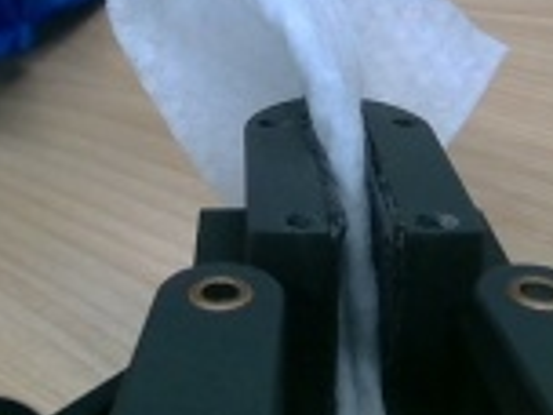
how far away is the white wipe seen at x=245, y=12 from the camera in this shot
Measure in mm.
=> Somewhere near 122 mm.
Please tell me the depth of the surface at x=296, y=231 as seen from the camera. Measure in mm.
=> Estimated at 78 mm.
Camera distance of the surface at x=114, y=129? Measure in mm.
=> The depth is 239 mm.
